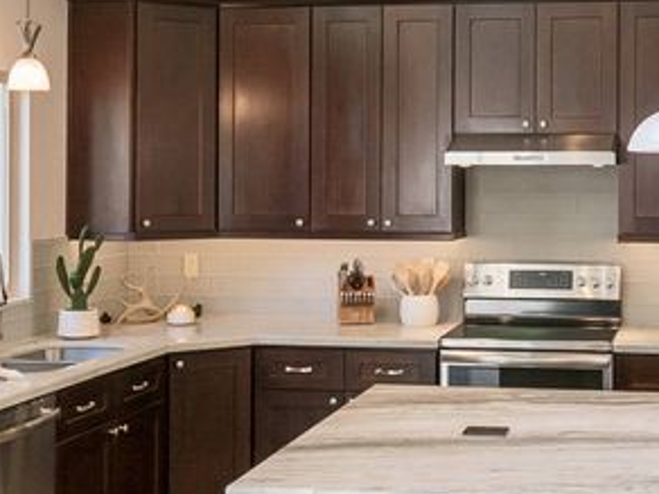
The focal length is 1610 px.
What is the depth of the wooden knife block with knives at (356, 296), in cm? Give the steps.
Endpoints: (356, 258), (357, 325)
Real span ≈ 30.8 cm
Span in the image = √((357 - 356)² + (325 - 258)²) = 67 px
Distance = focal length · real span / span in the image = 1610 · 30.8 / 67 = 740.1 cm
